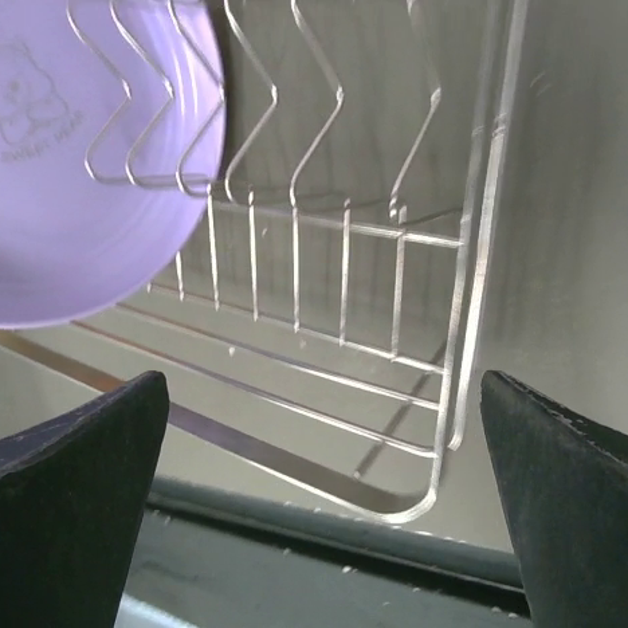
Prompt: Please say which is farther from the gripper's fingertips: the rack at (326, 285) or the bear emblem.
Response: The bear emblem

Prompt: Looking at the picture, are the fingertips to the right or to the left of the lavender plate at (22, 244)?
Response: Right

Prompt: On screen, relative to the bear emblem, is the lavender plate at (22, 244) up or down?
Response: Down

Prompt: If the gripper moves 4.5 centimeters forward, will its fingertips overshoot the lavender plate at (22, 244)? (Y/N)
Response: N

